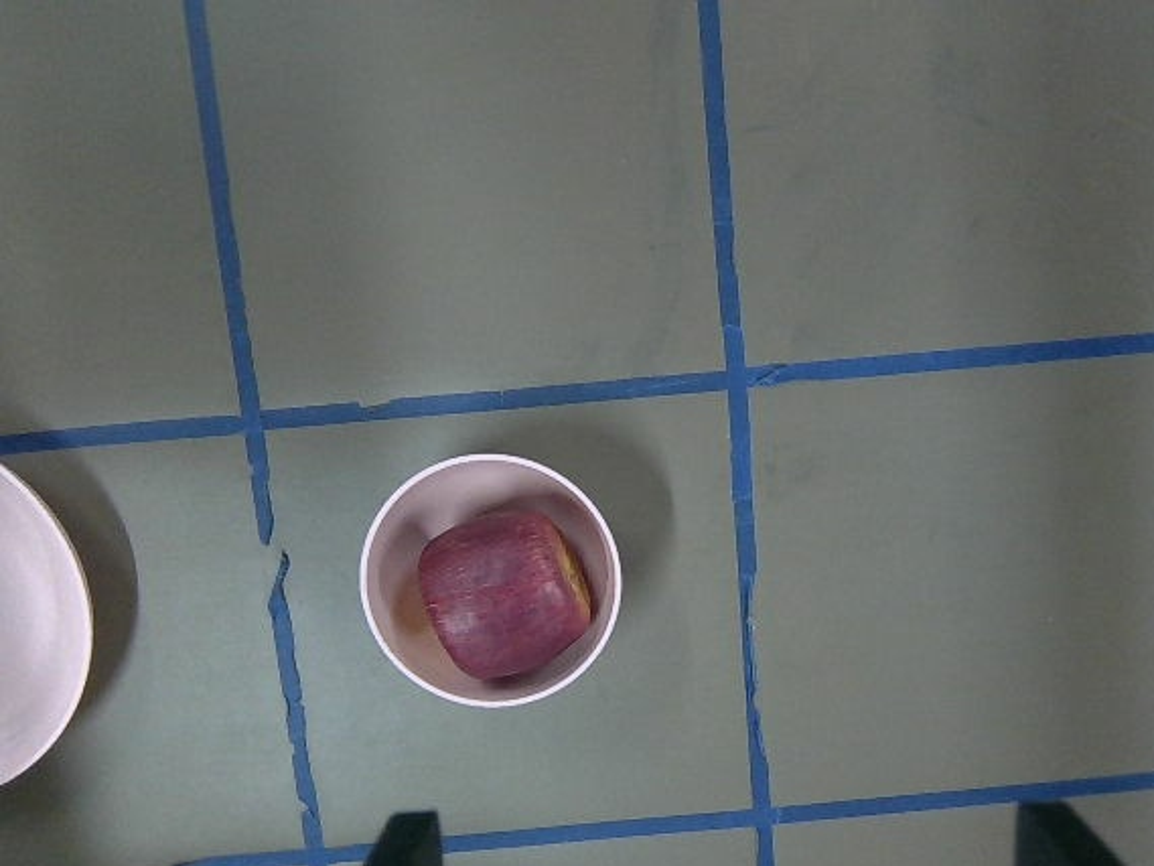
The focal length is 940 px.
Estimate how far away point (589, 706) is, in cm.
49.9
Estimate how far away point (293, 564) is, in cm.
48.3
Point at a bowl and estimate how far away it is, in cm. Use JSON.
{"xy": [461, 487], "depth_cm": 46.6}
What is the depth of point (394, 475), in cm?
47.7
